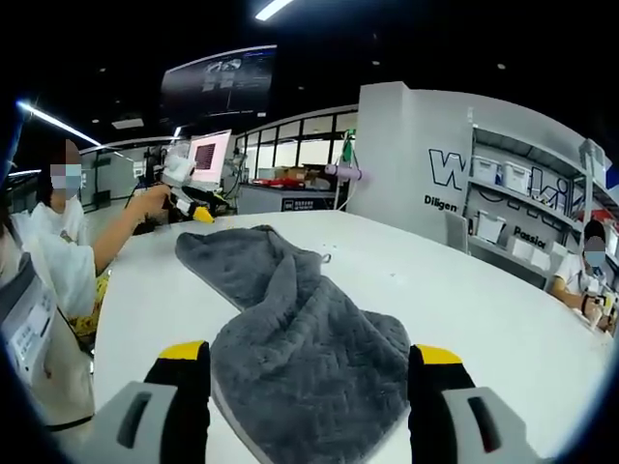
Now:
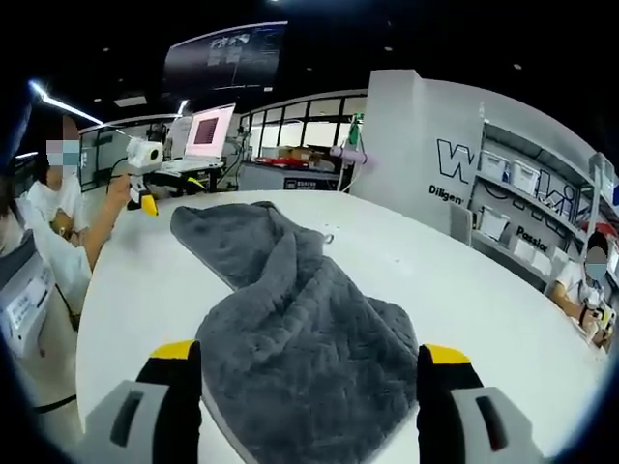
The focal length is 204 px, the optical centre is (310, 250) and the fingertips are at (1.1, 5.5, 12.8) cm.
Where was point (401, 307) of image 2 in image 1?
[395, 318]
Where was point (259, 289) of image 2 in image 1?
[264, 308]
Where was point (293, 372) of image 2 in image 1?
[298, 379]
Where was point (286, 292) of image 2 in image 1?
[288, 310]
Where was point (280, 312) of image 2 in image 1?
[284, 328]
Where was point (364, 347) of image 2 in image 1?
[360, 356]
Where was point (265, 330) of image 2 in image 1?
[272, 343]
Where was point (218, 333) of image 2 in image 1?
[230, 348]
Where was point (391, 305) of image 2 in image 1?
[386, 317]
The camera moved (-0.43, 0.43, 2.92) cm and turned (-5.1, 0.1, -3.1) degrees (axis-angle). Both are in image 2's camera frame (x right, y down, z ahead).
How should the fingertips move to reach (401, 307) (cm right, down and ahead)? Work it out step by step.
Match in image 1: (395, 318)
Lens distortion: small
Corrected for the turn = (395, 318) rotated by (5.1, -0.1, 3.1) degrees = (389, 303)
Parallax in x = 389 - 401 = -12 px
Pixels from centre = 389 - 310 = 79 px
Depth = (focal length * move right - pixels from centre * move ahead) / parallax = (204 * (-0.43) - 79 * 2.92) / (-12) = (-87.72 - 230.68) / (-12) = -318.4 / (-12) = 26.5 cm
Right of the camera: about 13.1 cm
Down from the camera: about 8.3 cm
From the fingertips = (right, down, depth) - fingertips = (13.1, 8.3, 26.5) - (1.1, 5.5, 12.8) = (12.0, 2.8, 13.7) cm
Is that point where the fingertips would close? no
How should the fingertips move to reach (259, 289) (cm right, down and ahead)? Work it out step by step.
Match in image 1: (264, 308)
Lens distortion: small
Corrected for the turn = (264, 308) rotated by (5.1, -0.1, 3.1) degrees = (262, 286)
Parallax in x = 262 - 259 = 3 px, too small to triangulate
Depth: about 22.1 cm
Right of the camera: about -5.7 cm
Down from the camera: about 4.4 cm
From the fingertips = (right, down, depth) - fingertips = (-5.7, 4.4, 22.1) - (1.1, 5.5, 12.8) = (-6.8, -1.1, 9.3) cm
Is that point where the fingertips would close? no
